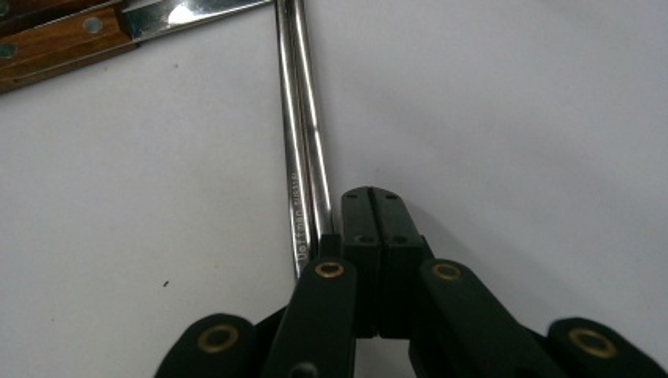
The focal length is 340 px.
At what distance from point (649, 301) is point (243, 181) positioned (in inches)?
5.38

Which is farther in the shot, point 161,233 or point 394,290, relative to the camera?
point 161,233

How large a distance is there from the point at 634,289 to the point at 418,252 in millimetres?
90

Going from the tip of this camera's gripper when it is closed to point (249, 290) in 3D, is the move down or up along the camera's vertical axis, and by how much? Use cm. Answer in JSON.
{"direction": "down", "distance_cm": 2.5}

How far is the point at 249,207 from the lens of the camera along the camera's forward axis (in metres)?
0.11

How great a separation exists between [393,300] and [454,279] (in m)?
0.01

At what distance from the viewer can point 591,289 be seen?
0.11 metres

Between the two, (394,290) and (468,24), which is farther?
(468,24)

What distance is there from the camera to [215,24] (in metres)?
0.13

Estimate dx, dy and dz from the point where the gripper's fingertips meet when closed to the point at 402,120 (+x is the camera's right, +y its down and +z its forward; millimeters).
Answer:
(15, -31, 9)

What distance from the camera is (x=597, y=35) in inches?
5.12

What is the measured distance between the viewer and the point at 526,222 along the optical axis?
114mm

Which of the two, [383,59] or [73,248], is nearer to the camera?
[73,248]

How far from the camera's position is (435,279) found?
0.218 feet

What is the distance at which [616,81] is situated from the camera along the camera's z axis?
126 mm

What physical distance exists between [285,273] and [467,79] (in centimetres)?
9.4

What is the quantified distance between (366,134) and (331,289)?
70mm

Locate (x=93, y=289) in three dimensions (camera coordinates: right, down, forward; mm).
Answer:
(-73, 30, 103)

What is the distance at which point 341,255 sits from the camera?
74mm

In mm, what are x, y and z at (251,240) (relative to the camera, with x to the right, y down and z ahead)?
(-26, 16, 108)

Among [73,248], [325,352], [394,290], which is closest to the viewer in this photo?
[325,352]

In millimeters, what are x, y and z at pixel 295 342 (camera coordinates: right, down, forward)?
(-6, 23, 51)

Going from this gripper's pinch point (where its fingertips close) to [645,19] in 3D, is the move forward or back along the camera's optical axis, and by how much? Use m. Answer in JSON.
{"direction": "forward", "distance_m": 0.019}

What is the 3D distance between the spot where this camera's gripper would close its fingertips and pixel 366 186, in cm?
0.8

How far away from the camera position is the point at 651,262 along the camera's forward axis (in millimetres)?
112

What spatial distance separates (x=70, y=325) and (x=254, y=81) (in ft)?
0.31

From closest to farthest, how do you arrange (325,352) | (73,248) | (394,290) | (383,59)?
(325,352) → (394,290) → (73,248) → (383,59)
